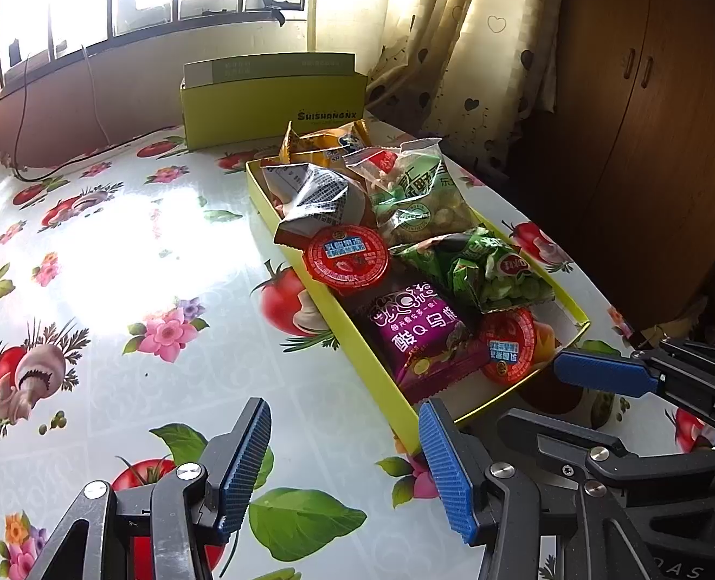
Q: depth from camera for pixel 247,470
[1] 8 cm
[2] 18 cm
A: 1
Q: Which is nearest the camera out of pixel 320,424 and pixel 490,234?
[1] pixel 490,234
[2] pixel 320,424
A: 2
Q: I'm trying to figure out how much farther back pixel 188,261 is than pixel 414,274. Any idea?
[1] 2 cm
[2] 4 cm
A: 2
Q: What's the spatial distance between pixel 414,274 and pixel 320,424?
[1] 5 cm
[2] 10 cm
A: 2
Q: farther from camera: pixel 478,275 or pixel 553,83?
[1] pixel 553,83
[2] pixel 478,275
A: 1
